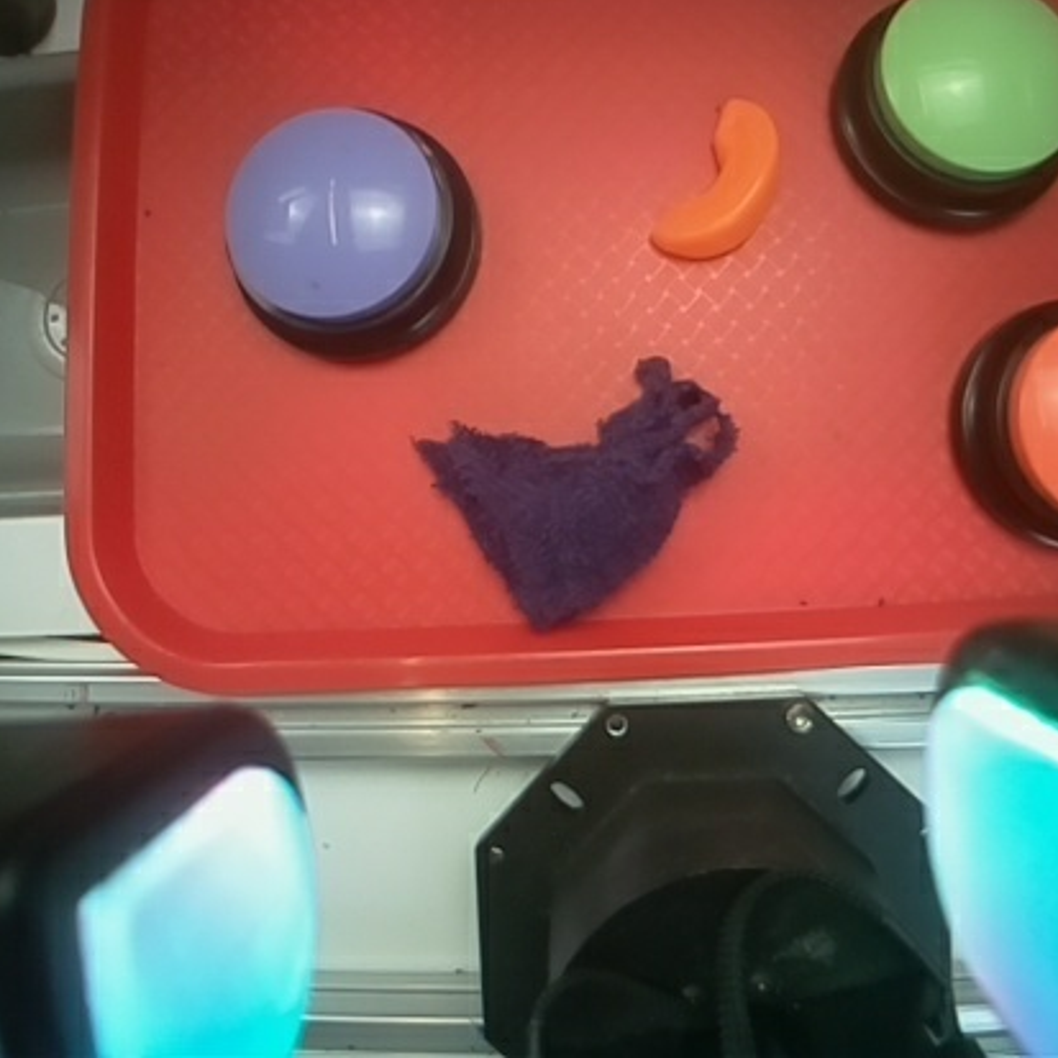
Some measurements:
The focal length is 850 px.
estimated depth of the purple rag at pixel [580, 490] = 280 mm
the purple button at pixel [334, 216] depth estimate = 268 mm
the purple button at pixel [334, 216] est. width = 80 mm
